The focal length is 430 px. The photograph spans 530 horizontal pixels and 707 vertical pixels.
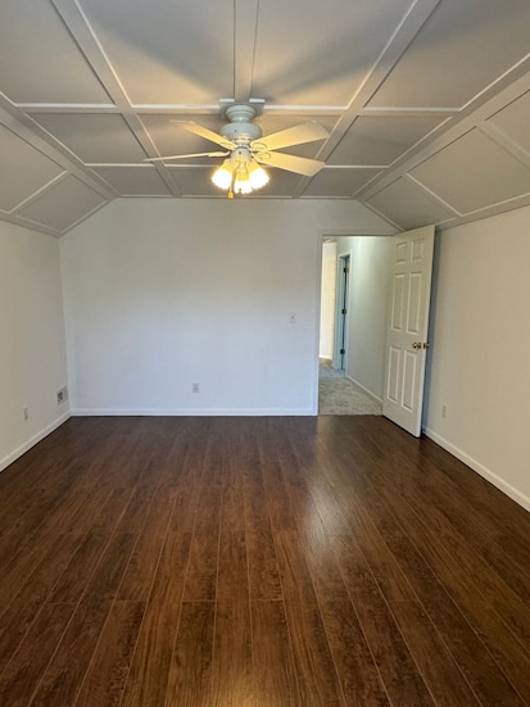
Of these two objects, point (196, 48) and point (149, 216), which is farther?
point (149, 216)

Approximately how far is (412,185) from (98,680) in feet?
12.6

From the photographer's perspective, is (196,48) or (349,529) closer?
(196,48)

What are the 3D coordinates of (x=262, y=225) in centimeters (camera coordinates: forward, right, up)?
(479, -5, 139)

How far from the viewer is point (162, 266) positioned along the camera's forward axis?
4.77m

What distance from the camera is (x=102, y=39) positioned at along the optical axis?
1.74m

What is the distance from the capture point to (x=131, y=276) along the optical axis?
15.6 feet

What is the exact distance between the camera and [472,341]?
374 centimetres

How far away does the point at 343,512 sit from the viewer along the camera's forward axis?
2.96 m

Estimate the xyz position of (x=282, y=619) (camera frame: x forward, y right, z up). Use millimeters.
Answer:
(1983, 77, -1228)

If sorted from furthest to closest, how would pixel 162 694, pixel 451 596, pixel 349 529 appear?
pixel 349 529
pixel 451 596
pixel 162 694

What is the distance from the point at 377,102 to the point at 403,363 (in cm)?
299

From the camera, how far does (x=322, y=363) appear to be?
8.67 meters

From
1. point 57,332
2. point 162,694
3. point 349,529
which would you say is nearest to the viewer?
point 162,694

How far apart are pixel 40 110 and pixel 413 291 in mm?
3612

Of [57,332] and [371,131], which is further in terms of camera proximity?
[57,332]

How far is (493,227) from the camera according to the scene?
3.48 metres

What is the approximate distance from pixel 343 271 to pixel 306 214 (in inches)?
139

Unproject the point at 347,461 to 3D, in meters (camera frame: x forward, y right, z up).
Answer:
(3.82, 0.70, -0.95)

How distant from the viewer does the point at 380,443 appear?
4285mm

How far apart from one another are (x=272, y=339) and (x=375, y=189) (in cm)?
184

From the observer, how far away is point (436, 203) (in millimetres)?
3763

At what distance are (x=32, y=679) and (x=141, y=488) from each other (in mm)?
1641
